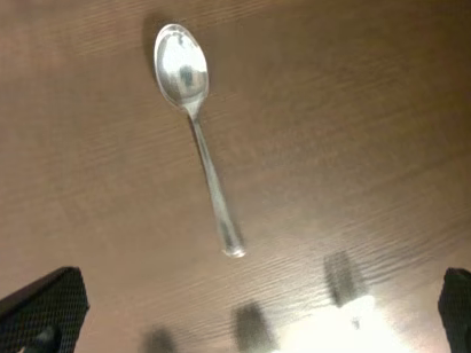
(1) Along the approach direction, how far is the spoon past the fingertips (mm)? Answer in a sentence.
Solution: In the pointing direction, the distance still to close between the jaws and the spoon is 219 mm.
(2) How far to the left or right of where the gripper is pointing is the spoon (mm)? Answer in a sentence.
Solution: The side-to-side move that centers the gripper on the spoon is 62 mm to the left.
